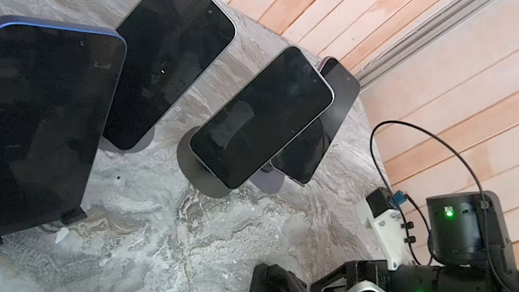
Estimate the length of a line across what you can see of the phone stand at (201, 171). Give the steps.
True span ≈ 7.6 cm
Opposite edges: (183, 136), (215, 197)
Span in pixels = √((215 − 183)² + (197 − 136)²) = 69 px
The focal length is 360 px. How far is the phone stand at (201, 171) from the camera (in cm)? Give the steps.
Depth = focal length × true span / span in pixels = 360 × 7.6 / 69 = 39.7 cm
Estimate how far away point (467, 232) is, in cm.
34.9
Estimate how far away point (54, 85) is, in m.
0.208
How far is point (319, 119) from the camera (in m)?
0.454
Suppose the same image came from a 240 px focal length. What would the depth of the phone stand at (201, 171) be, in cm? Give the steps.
Depth = focal length × true span / span in pixels = 240 × 7.6 / 69 = 26.4 cm
